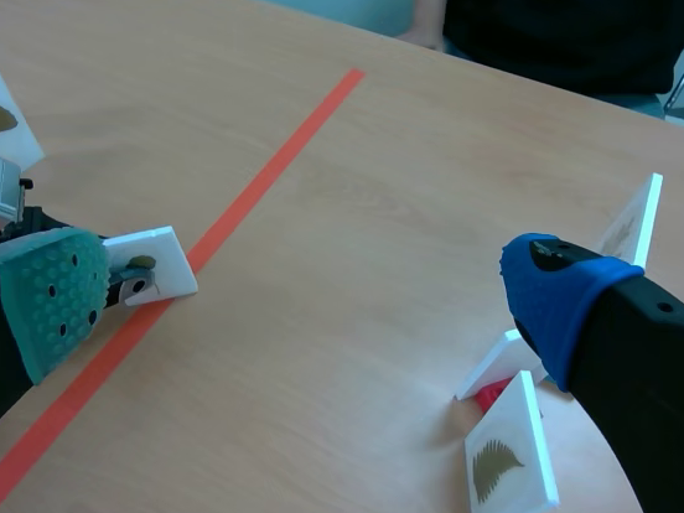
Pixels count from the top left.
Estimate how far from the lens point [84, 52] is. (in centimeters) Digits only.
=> 60.3
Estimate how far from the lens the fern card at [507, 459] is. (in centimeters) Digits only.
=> 26.4
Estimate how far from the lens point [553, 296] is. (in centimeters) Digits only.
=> 9.7
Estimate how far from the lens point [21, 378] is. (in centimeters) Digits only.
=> 9.5
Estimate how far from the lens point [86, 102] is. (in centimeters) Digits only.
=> 54.4
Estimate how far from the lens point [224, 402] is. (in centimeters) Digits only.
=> 35.3
